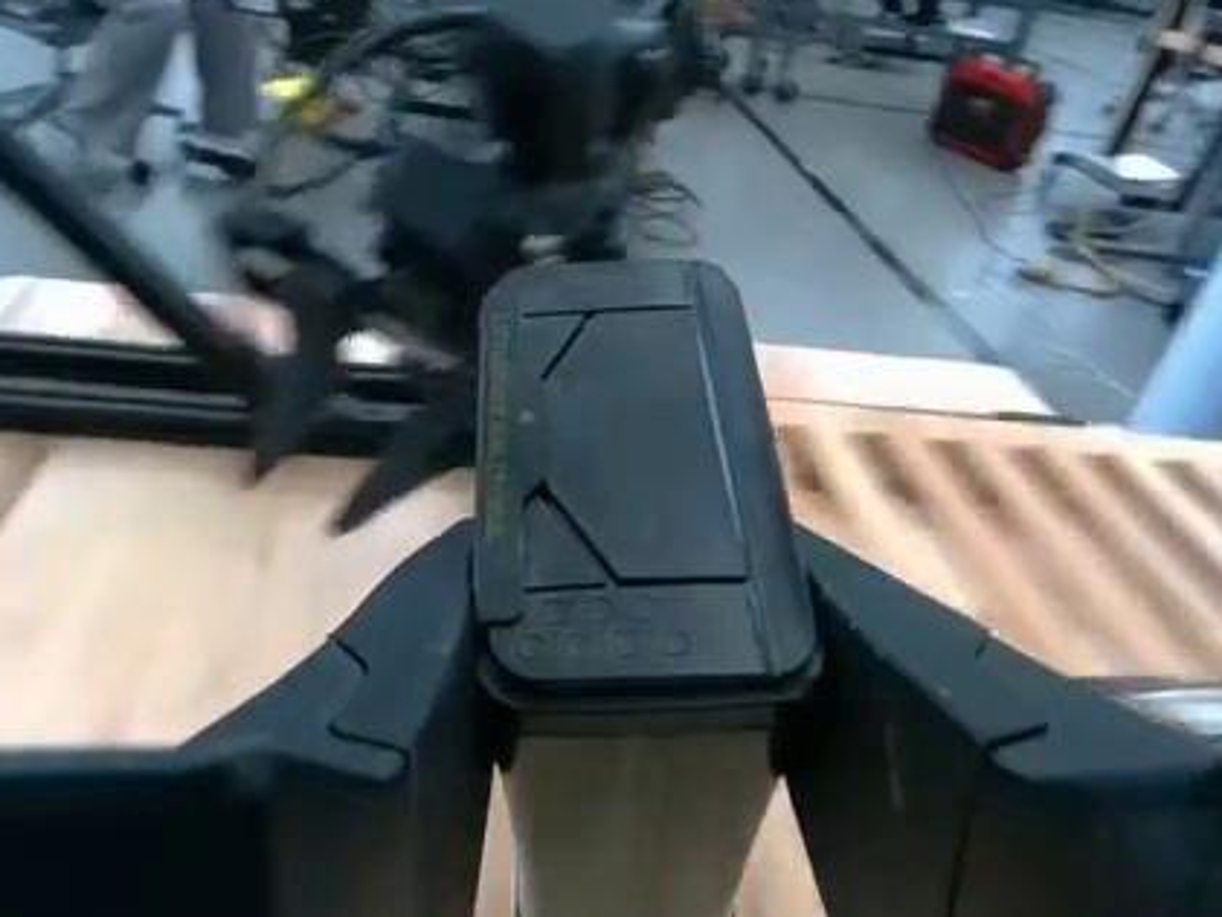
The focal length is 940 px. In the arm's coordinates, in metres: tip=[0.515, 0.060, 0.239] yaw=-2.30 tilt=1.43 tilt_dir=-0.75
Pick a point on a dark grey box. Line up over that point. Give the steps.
Dark grey box: at (637, 497)
Going straight down, the gripper lands at: (621, 563)
Error right in the image ≈ -0.003 m
Error up in the image ≈ -0.013 m (as if seen from straight overhead; perspective puts the point's pixel above the landing spot)
Image right, in the arm's axes = (cos(yaw), sin(yaw)) = (cos(-2.30), sin(-2.30)) = (-0.666, -0.746)
Image up, in the arm's axes = (-sin(yaw), cos(yaw)) = (0.746, -0.666)
Move = error right * image right + error up * image up = -0.003 * (-0.666, -0.746) + (-0.013) * (0.746, -0.666) = (-0.008, 0.011) m
Target = tip + move = (0.515, 0.060) + (-0.008, 0.011) = (0.507, 0.071) m
Length of the move = sqrt((-0.008)^2 + 0.011^2) = 0.014 m
Lined up to begin with (within 0.02 m)? 0.014 < 0.02, so yes
